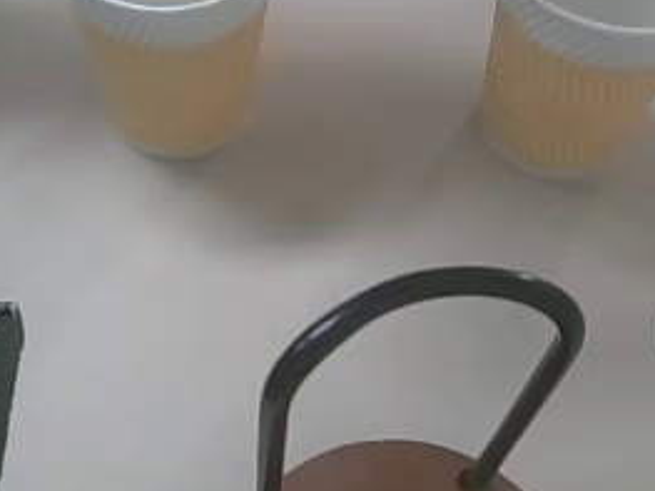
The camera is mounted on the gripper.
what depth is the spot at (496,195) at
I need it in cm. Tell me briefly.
Somewhere near 35.9 cm.

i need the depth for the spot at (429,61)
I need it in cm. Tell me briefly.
The camera is 39.0 cm from the spot at (429,61).

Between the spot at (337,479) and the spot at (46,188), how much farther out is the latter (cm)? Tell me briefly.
Approximately 5.8 cm.

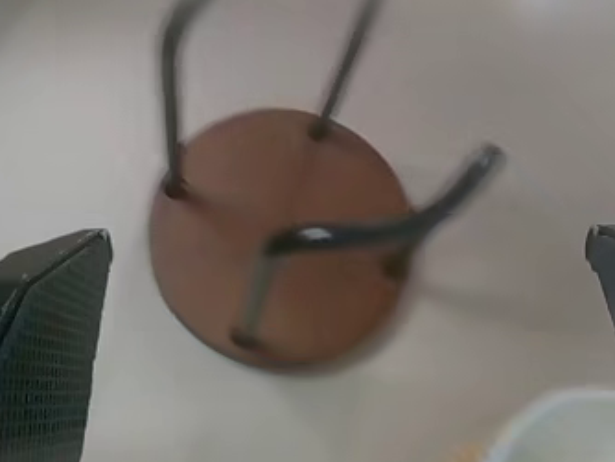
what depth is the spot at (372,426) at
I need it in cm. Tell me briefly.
Somewhere near 26.8 cm.

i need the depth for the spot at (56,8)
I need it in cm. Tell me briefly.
The camera is 30.4 cm from the spot at (56,8).

